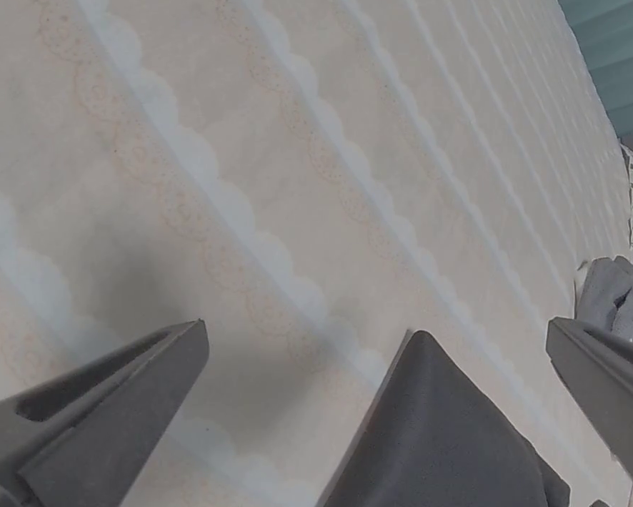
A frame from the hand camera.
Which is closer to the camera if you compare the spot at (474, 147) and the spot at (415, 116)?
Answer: spot at (415, 116)
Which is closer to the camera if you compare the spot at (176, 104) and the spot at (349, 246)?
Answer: spot at (176, 104)
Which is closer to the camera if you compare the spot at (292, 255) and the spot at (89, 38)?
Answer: spot at (89, 38)
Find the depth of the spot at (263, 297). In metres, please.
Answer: 0.17
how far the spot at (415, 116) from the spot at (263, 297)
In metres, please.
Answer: 0.17
